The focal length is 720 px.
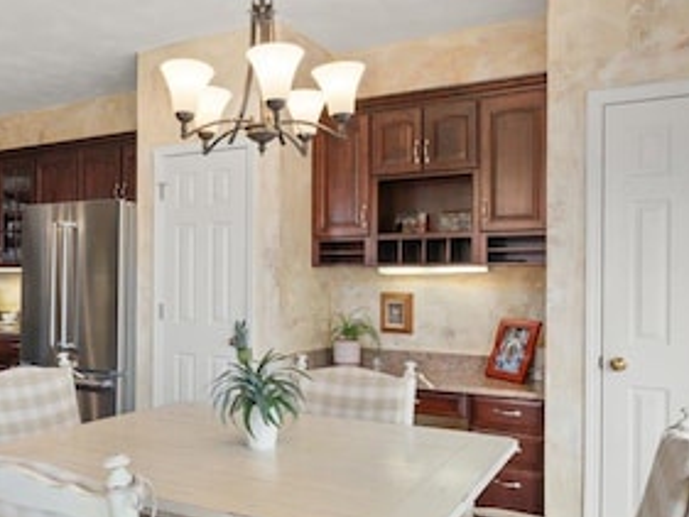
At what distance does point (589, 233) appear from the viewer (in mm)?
3260

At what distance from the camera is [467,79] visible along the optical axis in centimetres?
426

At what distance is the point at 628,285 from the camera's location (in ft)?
10.5

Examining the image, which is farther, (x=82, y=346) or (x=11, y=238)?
(x=11, y=238)

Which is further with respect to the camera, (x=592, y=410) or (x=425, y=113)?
(x=425, y=113)

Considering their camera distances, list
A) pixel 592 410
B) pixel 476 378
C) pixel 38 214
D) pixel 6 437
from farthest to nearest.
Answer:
pixel 38 214
pixel 476 378
pixel 592 410
pixel 6 437

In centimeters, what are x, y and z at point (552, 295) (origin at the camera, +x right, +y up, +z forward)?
(90, -17, 334)

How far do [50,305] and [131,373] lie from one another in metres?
0.80

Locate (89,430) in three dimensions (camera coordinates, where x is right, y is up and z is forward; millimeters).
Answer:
(-880, -590, 2361)

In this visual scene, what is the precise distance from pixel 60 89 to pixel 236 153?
6.90 ft

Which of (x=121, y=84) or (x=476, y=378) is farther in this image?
(x=121, y=84)

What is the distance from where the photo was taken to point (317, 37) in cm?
425

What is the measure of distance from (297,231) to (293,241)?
3.4 inches

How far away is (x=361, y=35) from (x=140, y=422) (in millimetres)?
2701

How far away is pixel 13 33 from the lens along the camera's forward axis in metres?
4.01

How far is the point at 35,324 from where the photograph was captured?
4.71 metres

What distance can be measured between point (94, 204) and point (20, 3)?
134 cm

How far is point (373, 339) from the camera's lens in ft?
14.5

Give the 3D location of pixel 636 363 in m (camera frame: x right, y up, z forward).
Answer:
(1.19, -0.45, 3.18)

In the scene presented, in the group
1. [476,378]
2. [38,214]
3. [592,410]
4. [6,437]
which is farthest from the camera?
[38,214]

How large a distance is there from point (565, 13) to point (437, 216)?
51.8 inches

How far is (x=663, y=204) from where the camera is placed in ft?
10.4

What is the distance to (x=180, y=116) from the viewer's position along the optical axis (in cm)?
229
